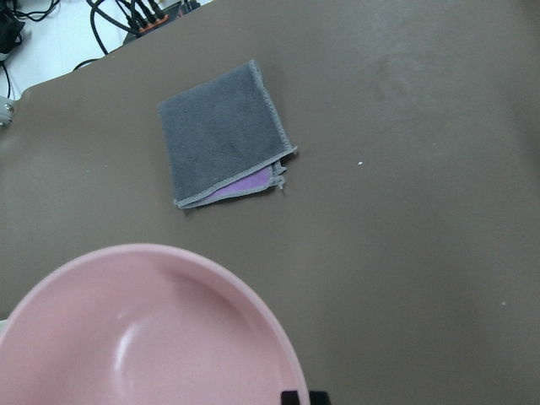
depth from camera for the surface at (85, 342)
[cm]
18.5
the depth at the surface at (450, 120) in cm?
32.0
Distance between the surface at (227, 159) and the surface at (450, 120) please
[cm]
20.3
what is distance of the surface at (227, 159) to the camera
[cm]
38.7
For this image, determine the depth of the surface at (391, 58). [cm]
34.4
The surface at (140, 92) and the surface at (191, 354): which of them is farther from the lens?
surface at (140, 92)
